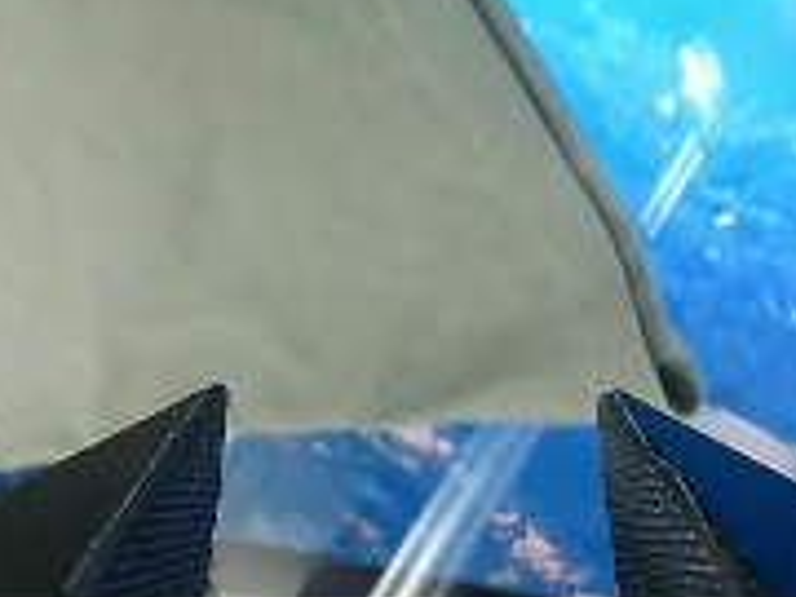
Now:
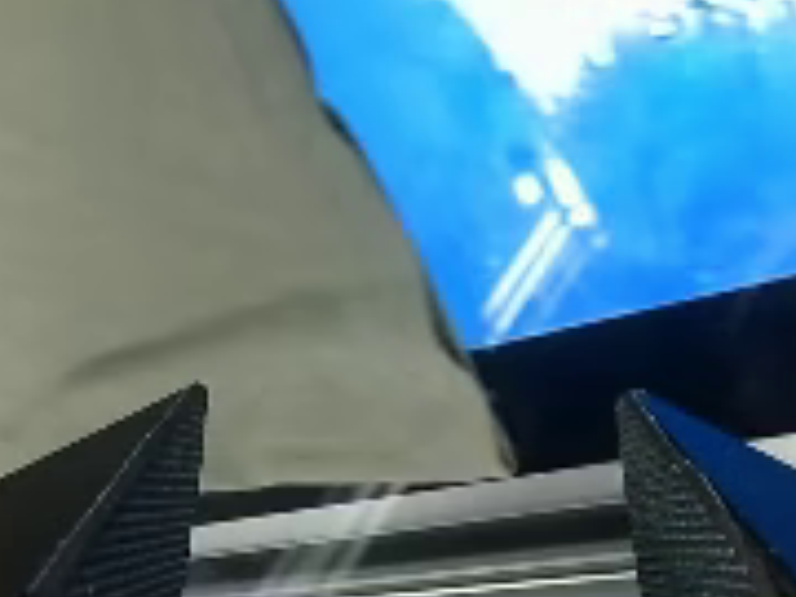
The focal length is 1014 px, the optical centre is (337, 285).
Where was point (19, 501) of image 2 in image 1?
on the gripper
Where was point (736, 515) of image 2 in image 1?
on the gripper
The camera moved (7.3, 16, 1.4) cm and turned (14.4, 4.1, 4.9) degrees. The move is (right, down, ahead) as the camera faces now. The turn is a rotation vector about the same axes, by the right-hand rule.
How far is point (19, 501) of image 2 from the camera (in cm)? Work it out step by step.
Match in image 1: it moves with the camera, so can't triangulate
Depth by eye ~ 12.6 cm
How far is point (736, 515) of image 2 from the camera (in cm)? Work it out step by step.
Match in image 1: it moves with the camera, so can't triangulate
Depth by eye ~ 13.5 cm
